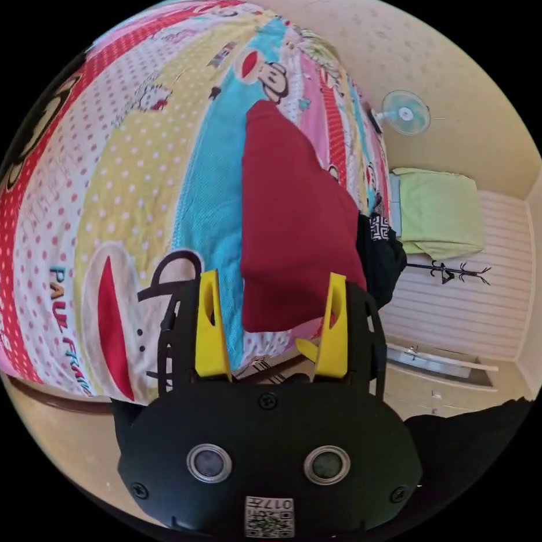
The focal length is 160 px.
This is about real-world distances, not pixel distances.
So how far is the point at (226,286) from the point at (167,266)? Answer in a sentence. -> The vector from the point at (226,286) to the point at (167,266) has a length of 8.2 cm.
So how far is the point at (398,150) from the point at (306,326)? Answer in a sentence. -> The vector from the point at (398,150) to the point at (306,326) has a length of 215.7 cm.
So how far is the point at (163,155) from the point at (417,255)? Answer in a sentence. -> The vector from the point at (163,155) to the point at (417,255) has a length of 244.6 cm.
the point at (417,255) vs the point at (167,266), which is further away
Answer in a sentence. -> Of the point at (417,255) and the point at (167,266), the one sitting further away is the point at (417,255).
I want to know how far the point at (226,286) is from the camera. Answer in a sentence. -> By my estimate, the point at (226,286) is 21.7 cm from the camera.
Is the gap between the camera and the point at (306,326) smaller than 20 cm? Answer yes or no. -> no
